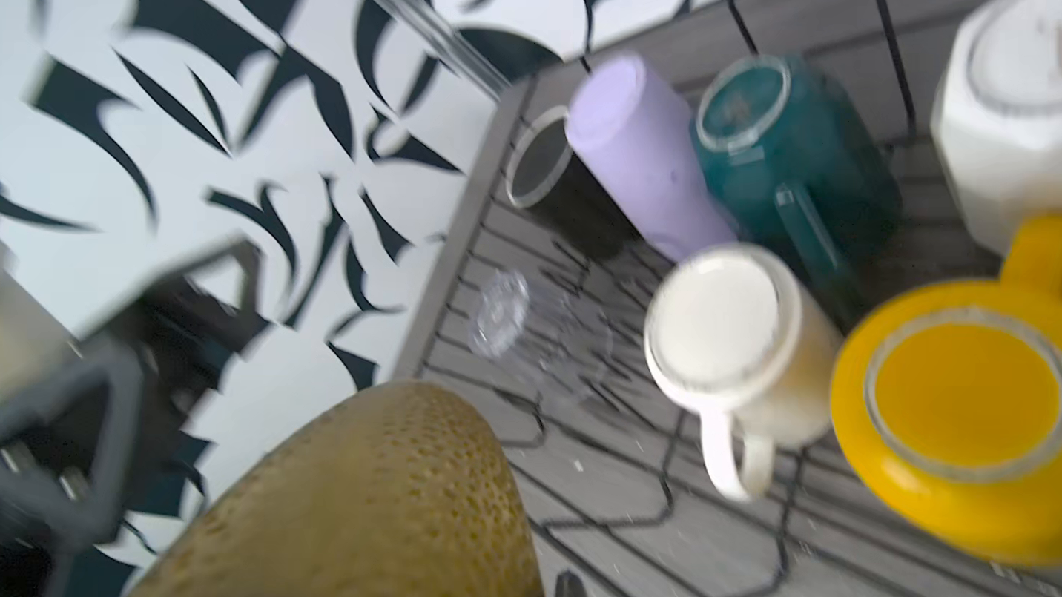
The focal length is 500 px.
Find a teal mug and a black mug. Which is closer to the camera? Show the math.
Teal mug: pixel (797, 174), depth ≈ 23.7 cm
Black mug: pixel (555, 190), depth ≈ 37.2 cm
Comparison: 23.7 < 37.2
Answer: teal mug
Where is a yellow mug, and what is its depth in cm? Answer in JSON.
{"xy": [990, 397], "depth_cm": 15.1}
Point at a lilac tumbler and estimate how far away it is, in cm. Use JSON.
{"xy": [629, 119], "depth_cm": 28.2}
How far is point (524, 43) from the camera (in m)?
0.74
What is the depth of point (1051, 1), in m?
0.16
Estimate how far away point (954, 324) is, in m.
0.16
